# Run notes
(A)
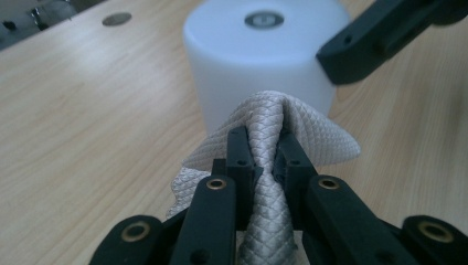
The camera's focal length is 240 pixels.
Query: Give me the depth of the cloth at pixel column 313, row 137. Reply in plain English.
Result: The camera depth at the cloth at pixel column 313, row 137 is 0.103m.
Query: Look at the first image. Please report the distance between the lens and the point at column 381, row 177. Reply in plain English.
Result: The range from the camera to the point at column 381, row 177 is 0.189m.
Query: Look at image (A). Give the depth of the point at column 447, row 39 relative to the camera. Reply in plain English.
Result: The camera is separated from the point at column 447, row 39 by 0.300m.
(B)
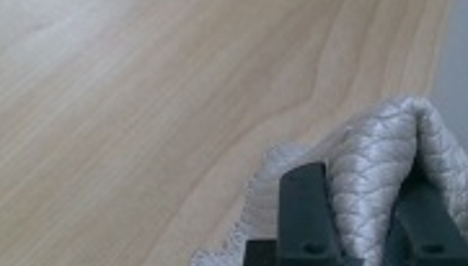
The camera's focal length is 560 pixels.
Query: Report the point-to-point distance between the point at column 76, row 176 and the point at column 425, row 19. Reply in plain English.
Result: The straight-line distance between the point at column 76, row 176 and the point at column 425, row 19 is 0.137m.
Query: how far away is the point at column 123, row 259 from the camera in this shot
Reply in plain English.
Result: The point at column 123, row 259 lies at roughly 0.160m from the camera.
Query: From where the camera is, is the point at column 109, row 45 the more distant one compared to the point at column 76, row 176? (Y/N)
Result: Y
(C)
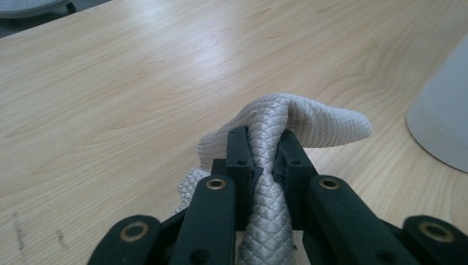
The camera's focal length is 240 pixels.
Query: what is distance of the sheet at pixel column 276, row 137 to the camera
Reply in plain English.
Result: The camera sees the sheet at pixel column 276, row 137 at a depth of 0.098m.
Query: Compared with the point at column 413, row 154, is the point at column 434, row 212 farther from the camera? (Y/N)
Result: N
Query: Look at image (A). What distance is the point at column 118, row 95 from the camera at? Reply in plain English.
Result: Measured from the camera, the point at column 118, row 95 is 0.273m away.
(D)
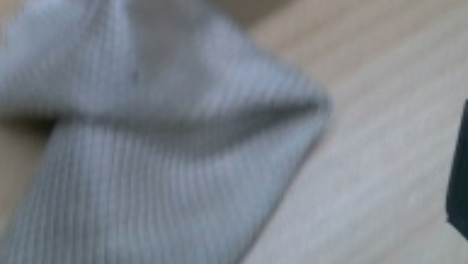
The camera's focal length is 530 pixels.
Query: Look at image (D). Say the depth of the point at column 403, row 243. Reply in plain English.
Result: Seen from the camera, the point at column 403, row 243 lies at a depth of 0.181m.
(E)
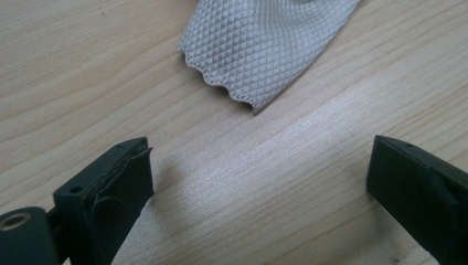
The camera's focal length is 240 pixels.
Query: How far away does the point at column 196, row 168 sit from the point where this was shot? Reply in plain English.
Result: The camera sees the point at column 196, row 168 at a depth of 0.103m.
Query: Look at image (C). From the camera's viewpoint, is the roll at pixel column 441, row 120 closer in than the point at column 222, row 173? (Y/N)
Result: N
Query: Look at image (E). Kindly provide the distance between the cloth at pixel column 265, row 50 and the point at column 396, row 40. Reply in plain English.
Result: The real-world distance between the cloth at pixel column 265, row 50 and the point at column 396, row 40 is approximately 0.069m.
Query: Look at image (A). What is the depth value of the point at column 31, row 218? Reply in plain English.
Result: Relative to the camera, the point at column 31, row 218 sits at a depth of 0.185m.
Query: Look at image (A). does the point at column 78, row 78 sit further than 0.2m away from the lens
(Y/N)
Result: Y
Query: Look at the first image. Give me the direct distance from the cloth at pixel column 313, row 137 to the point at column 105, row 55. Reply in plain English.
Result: The direct distance between the cloth at pixel column 313, row 137 and the point at column 105, row 55 works out to 0.329m.
